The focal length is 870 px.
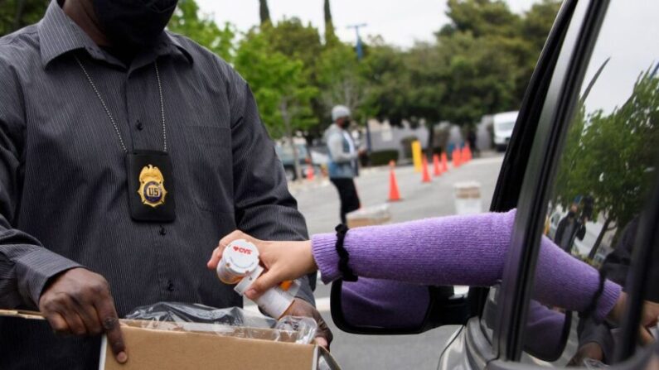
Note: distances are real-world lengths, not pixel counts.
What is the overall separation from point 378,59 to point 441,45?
3752 mm

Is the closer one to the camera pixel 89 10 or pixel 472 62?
pixel 89 10

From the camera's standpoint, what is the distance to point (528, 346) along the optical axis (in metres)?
1.50

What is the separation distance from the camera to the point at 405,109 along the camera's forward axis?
4944 cm

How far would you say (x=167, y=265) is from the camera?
2.13m

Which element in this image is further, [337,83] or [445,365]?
[337,83]

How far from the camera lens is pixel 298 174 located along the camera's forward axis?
1339 inches

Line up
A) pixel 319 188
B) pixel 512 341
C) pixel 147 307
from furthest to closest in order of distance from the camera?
1. pixel 319 188
2. pixel 147 307
3. pixel 512 341

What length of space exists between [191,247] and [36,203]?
389 mm

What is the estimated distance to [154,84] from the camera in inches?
91.1

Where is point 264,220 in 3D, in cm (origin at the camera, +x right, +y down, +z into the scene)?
(-18, 10, 240)

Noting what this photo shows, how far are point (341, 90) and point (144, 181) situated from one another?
4741 centimetres

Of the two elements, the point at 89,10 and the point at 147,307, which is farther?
the point at 89,10

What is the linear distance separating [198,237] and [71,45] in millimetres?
576

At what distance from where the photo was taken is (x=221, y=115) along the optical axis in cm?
240

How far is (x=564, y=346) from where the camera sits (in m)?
1.38

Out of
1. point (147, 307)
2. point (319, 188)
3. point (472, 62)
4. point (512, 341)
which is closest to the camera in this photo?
point (512, 341)

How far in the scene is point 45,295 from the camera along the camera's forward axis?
5.45 feet

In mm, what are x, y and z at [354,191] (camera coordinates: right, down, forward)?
(331, 88, 11609)

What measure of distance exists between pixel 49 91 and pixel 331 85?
4726 centimetres

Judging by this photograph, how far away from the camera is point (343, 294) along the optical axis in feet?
6.74

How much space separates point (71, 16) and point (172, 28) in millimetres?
19617

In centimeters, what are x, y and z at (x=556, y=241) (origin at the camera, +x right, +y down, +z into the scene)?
(39, 10, 150)
